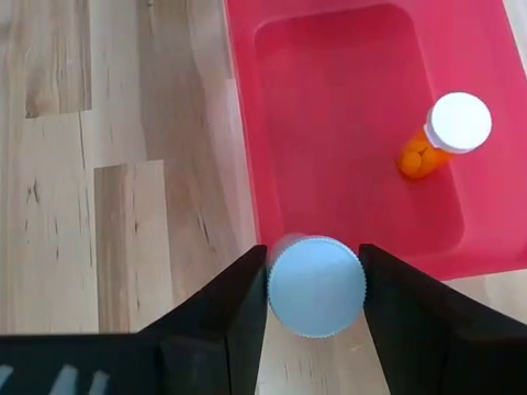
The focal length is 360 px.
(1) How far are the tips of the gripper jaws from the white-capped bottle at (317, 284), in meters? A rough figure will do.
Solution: 0.02
